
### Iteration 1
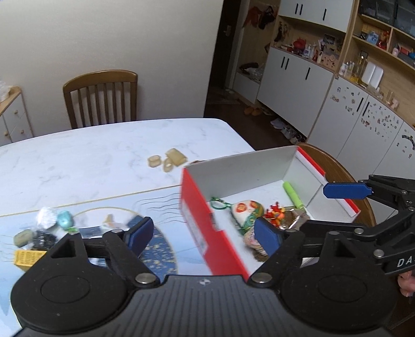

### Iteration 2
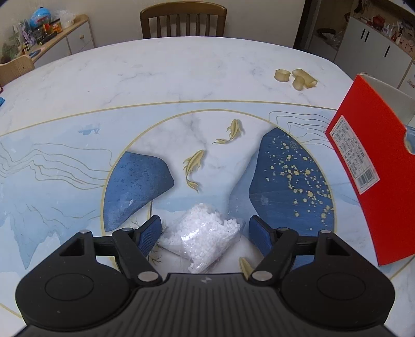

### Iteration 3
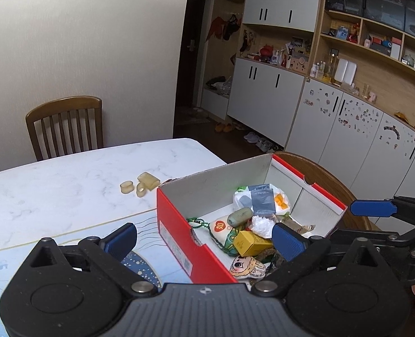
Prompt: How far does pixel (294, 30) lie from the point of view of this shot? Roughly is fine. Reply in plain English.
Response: It's roughly 171 cm from the lens.

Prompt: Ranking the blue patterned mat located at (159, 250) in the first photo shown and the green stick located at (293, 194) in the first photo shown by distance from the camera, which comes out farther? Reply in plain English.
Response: The more distant is the green stick.

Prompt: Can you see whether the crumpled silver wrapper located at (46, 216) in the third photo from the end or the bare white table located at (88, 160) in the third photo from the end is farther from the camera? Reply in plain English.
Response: Probably the bare white table.

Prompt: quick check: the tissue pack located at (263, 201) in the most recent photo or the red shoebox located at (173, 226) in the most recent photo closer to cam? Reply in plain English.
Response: The red shoebox is in front.

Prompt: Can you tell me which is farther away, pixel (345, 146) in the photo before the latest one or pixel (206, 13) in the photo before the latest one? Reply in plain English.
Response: Pixel (206, 13) in the photo before the latest one is farther.

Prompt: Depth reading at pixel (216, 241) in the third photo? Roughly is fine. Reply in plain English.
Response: Close to 36 cm.

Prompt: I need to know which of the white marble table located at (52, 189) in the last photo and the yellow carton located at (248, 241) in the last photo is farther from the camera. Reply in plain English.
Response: The white marble table is more distant.

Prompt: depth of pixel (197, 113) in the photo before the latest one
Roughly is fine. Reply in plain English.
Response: That's 25 cm.

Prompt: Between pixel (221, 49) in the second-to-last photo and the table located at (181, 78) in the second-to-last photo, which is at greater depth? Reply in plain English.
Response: Pixel (221, 49) in the second-to-last photo is the farther one.

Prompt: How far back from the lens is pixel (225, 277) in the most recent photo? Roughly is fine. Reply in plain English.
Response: Depth: 21 cm.

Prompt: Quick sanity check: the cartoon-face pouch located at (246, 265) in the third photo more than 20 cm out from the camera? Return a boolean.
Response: true

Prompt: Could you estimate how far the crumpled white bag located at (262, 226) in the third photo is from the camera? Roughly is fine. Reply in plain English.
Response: I'd say 34 cm.

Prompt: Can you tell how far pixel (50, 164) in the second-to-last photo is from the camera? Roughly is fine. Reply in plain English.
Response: That's 20 cm.

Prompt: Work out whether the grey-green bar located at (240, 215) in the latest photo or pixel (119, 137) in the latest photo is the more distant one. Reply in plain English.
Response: Pixel (119, 137) in the latest photo sits farther back.

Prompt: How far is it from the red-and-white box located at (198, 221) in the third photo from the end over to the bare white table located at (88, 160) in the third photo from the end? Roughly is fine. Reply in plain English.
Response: About 34 cm apart.

